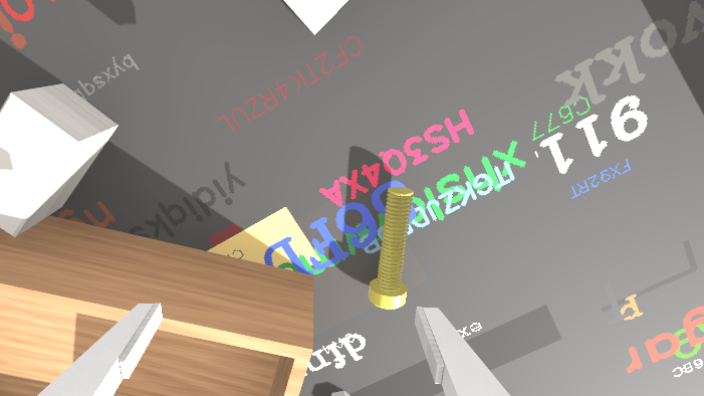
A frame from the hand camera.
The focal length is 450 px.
(1) Give me the in-plane correction for aiming the gripper at the block at column 33, row 157.
Solution: left 9.8 cm / up 4.7 cm
(2) Relative to where the hand is now, is the bin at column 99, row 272 left or right?
Solution: left
(3) Is the spot at column 100, row 326 located on the left relative to the gripper in this image?
Solution: yes
(4) Does the end effector need a leftward or rightward shift to align with the bolt?
Solution: right
(5) Left or right: where is the spot at column 232, row 382 relative to the jaws?
Solution: left
(6) what depth is the bin at
Solution: approximately 18.6 cm
